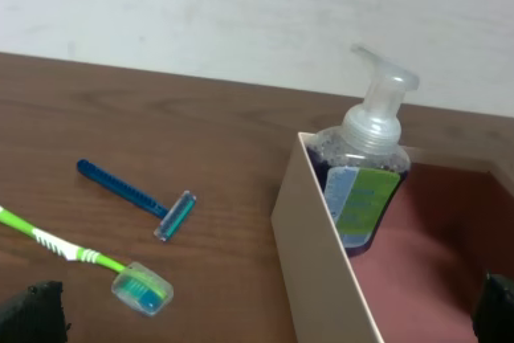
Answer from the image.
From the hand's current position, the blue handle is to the left.
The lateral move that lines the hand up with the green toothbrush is three inches to the left.
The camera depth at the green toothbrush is eleven inches.
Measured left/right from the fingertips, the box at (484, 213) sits eight inches to the right.
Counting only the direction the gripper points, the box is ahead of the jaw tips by ten inches.
